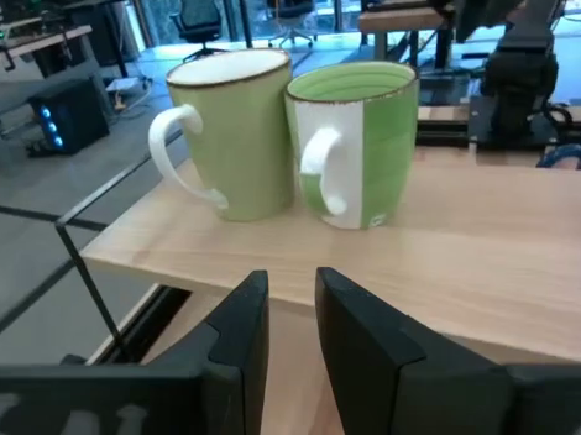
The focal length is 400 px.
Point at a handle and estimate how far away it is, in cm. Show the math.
Location: (326, 202)
Endpoints: (317, 129), (325, 214)
Apparent size = sqrt((325 - 317)^2 + (214 - 129)^2) = 85 px
True size: about 5.3 cm
Depth = focal length * true size / apparent size = 400 * 5.3 / 85 = 24.9 cm
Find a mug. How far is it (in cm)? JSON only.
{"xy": [362, 187], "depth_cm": 26.7}
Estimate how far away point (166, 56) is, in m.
5.33
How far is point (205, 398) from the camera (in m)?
0.04
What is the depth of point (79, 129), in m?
3.31
